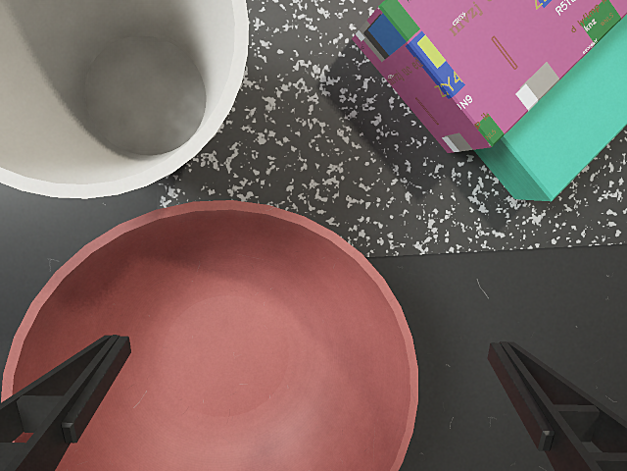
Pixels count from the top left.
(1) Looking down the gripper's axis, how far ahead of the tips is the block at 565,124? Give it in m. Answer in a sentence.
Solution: Ignoring sideways offset, the block at 565,124 is ahead of the fingertips along the gripper's axis by 0.105 m.
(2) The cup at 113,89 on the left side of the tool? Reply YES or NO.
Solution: YES
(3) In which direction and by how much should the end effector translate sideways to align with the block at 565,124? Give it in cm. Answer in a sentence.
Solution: The left/right displacement of the block at 565,124 relative to the tool tip is 10.2 cm to the right.
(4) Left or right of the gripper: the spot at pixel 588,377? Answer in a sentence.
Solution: With respect to the fingers, the spot at pixel 588,377 is located on the right.
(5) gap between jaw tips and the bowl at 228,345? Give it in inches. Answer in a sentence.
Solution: The distance separating the bowl at 228,345 from the fingertips is 4.1 in.
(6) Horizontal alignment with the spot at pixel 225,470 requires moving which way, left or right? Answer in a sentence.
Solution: To center on the spot at pixel 225,470, the arm must translate left.
